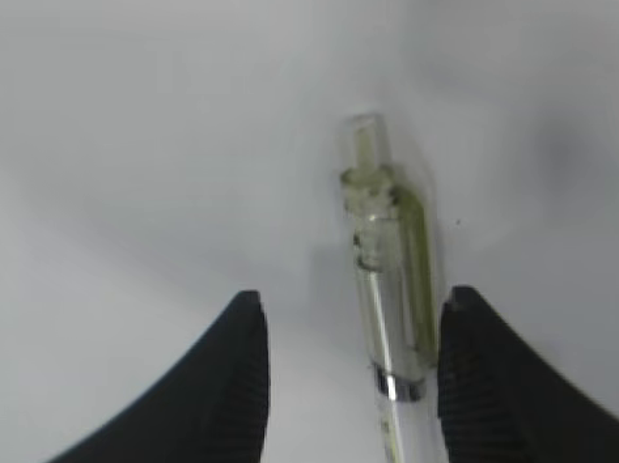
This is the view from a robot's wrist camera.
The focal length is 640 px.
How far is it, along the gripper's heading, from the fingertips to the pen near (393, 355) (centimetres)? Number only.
1.0
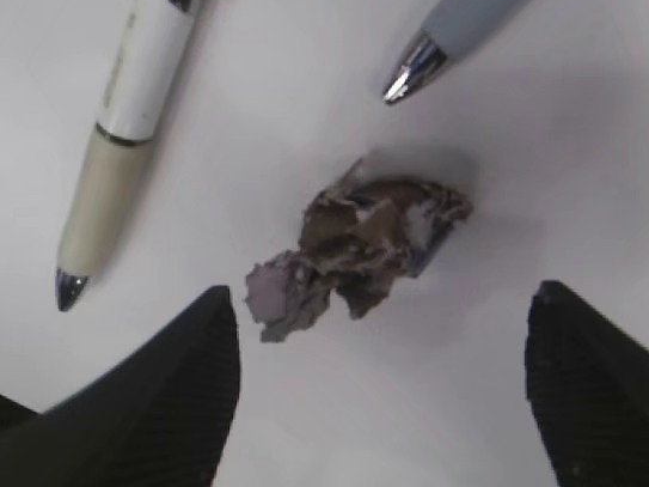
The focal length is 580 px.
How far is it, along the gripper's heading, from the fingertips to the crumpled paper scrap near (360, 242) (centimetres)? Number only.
0.5
